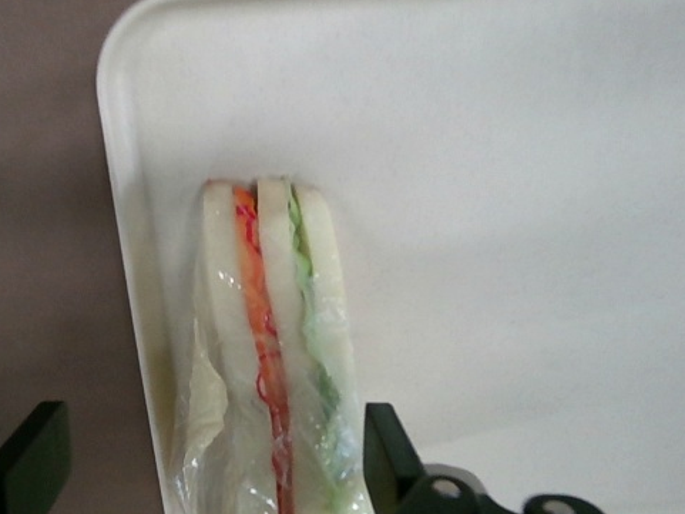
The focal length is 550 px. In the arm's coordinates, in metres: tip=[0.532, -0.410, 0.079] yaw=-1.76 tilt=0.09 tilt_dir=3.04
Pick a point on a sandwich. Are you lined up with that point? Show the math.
Sandwich: pixel (272, 375)
Where the gripper would land: (223, 391)
Offset right in the image ≈ 0.017 m
Offset up in the image ≈ 0.004 m
Image right, in the arm's axes = (cos(yaw), sin(yaw)) = (cos(-1.76), sin(-1.76)) = (-0.188, -0.982)
Image up, in the arm's axes = (-sin(yaw), cos(yaw)) = (0.982, -0.188)
Move = offset right × image right + offset up × image up = 0.017 × (-0.188, -0.982) + 0.004 × (0.982, -0.188) = (0.001, -0.017) m
Goal = tip + move = (0.532, -0.410) + (0.001, -0.017) = (0.533, -0.427) m
Distance to move = √(0.001² + (-0.017)²) = 0.017 m
Lined up (within 0.02 m)? 0.017 < 0.02, so yes
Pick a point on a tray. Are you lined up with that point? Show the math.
Tray: pixel (486, 174)
Where the gripper would land: (223, 391)
Offset right in the image ≈ 0.104 m
Offset up in the image ≈ 0.061 m
Image right, in the arm's axes = (cos(yaw), sin(yaw)) = (cos(-1.76), sin(-1.76)) = (-0.188, -0.982)
Image up, in the arm's axes = (-sin(yaw), cos(yaw)) = (0.982, -0.188)
Move = offset right × image right + offset up × image up = 0.104 × (-0.188, -0.982) + 0.061 × (0.982, -0.188) = (0.040, -0.114) m
Goal = tip + move = (0.532, -0.410) + (0.040, -0.114) = (0.572, -0.524) m
Distance to move = √(0.040² + (-0.114)²) = 0.121 m
Lined up (within 0.02 m)? 0.121 ≥ 0.02, so no
